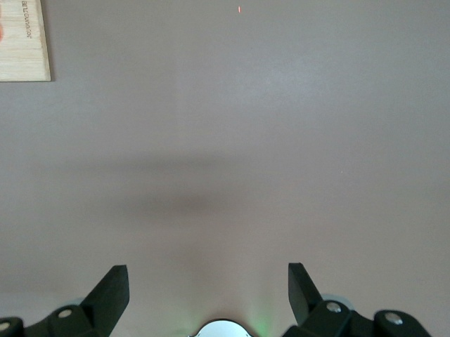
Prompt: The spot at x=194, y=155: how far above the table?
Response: 0 mm.

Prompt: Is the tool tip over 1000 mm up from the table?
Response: No.

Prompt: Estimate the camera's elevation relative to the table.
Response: 609 mm.

